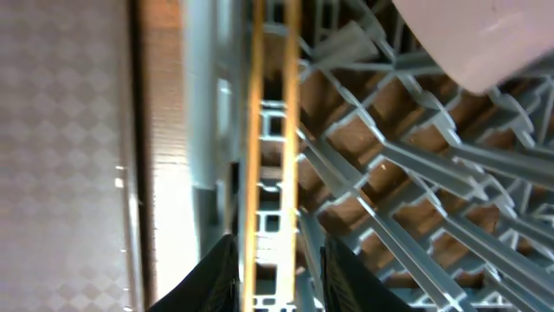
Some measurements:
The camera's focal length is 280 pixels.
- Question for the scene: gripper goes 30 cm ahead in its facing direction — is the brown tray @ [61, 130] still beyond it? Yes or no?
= no
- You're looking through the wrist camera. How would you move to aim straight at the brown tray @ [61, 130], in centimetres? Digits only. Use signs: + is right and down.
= (-14, -1)
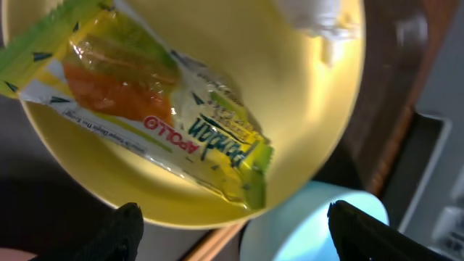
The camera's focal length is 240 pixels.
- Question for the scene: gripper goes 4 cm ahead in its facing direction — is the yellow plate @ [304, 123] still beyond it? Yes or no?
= yes
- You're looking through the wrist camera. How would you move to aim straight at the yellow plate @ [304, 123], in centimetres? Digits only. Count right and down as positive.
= (+5, +0)
